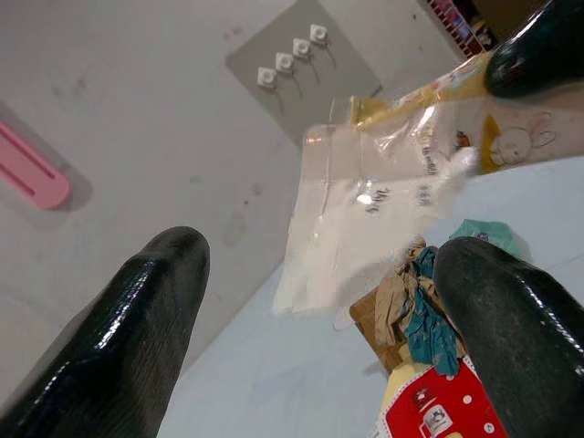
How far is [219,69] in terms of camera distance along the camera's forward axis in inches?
33.56

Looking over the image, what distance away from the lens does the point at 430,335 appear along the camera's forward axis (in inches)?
10.91

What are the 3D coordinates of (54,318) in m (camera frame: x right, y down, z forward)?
(-0.467, 0.192, 0.712)

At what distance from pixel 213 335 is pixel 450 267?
78.4cm

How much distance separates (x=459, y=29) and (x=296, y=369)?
0.983 metres

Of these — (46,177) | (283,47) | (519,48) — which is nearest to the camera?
(519,48)

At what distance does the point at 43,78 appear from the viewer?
0.800m

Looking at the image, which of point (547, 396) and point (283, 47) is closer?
point (547, 396)

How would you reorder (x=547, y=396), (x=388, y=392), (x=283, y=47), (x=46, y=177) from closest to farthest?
(x=547, y=396)
(x=388, y=392)
(x=46, y=177)
(x=283, y=47)

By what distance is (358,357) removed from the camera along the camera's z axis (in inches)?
14.86

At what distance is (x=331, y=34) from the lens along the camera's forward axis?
912 millimetres

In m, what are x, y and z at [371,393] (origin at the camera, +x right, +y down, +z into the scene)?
(0.067, 0.153, 0.322)

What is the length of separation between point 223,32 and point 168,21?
127 millimetres

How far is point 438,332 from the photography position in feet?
0.897

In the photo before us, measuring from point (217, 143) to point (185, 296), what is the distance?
0.806 meters

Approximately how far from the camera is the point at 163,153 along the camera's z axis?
0.835 m

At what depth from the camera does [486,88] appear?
0.132 meters

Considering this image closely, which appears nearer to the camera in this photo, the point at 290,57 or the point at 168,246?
the point at 168,246

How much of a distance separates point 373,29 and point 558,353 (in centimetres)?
103.6

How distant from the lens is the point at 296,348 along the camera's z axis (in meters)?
0.493

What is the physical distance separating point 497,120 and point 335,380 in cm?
31.6

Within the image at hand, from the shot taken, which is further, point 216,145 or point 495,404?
point 216,145

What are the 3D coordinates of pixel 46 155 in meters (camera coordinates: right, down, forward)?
(-0.500, -0.128, 0.740)
